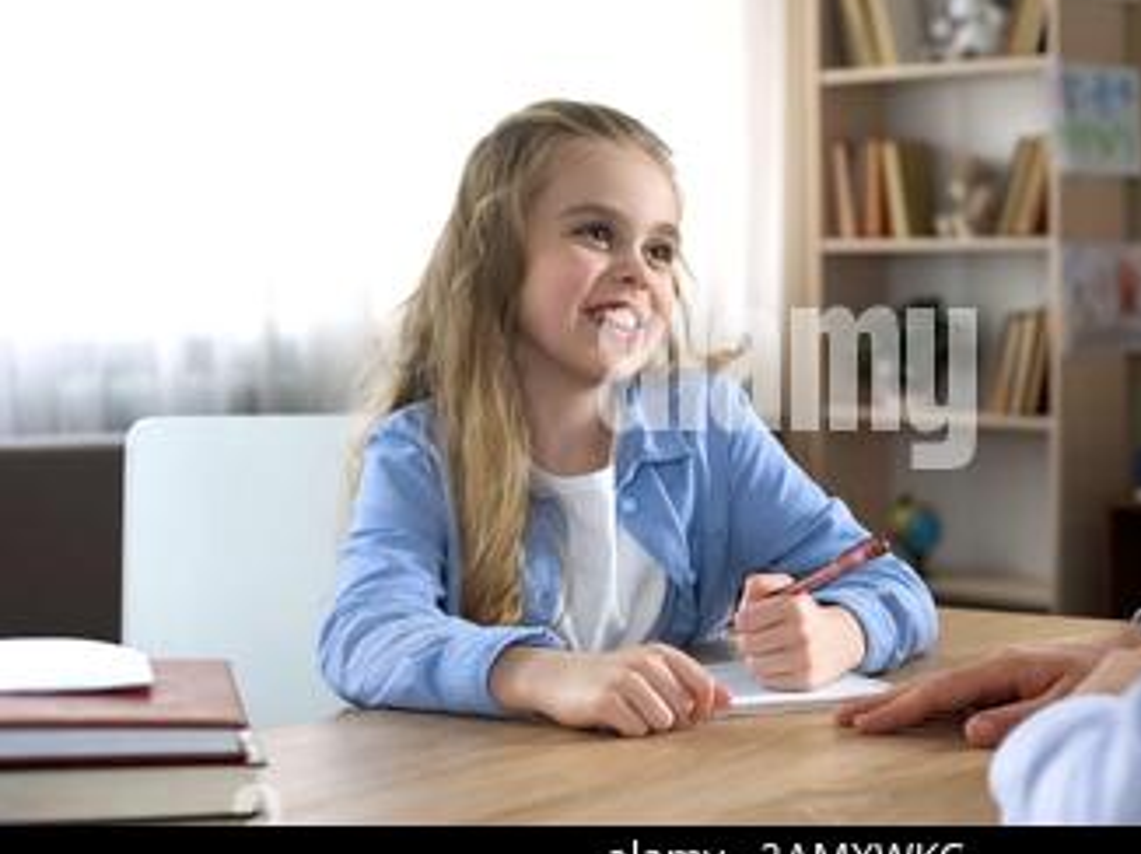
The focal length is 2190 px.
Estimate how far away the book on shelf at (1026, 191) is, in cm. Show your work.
Opposite edges: (1029, 135), (1019, 235)
Actual size ≈ 20.7 cm
Size in the image = √((1029 - 1019)² + (235 - 135)²) = 100 px
Depth = focal length × actual size / size in the image = 2190 × 20.7 / 100 = 453.3 cm
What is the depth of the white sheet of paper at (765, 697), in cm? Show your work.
Opposite edges: (721, 684), (891, 684)
Actual size ≈ 9.8 cm
Size in the image = 891 - 721 = 170 px
Depth = focal length × actual size / size in the image = 2190 × 9.8 / 170 = 126.2 cm
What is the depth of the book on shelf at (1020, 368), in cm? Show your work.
Opposite edges: (1025, 309), (1016, 416)
Actual size ≈ 22.2 cm
Size in the image = √((1025 - 1016)² + (416 - 309)²) = 107 px
Depth = focal length × actual size / size in the image = 2190 × 22.2 / 107 = 454.4 cm
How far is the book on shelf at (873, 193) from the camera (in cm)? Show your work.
Opposite edges: (872, 137), (874, 238)
Actual size ≈ 21.7 cm
Size in the image = √((874 - 872)² + (238 - 137)²) = 101 px
Depth = focal length × actual size / size in the image = 2190 × 21.7 / 101 = 470.5 cm
